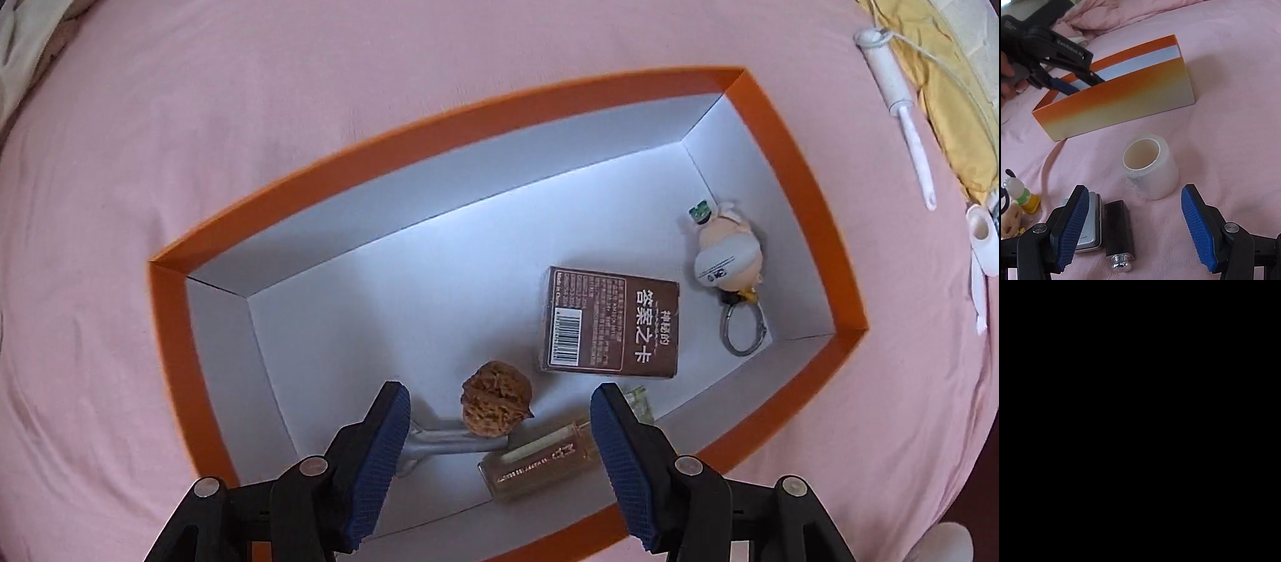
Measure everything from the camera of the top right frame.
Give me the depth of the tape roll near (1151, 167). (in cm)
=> about 14.6cm
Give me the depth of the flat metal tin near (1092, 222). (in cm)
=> about 14.9cm
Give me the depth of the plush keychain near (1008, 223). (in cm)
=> about 18.1cm
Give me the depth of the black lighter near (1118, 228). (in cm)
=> about 14.3cm
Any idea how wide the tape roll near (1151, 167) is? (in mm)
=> about 39mm
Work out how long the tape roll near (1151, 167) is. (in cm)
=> about 5.6cm
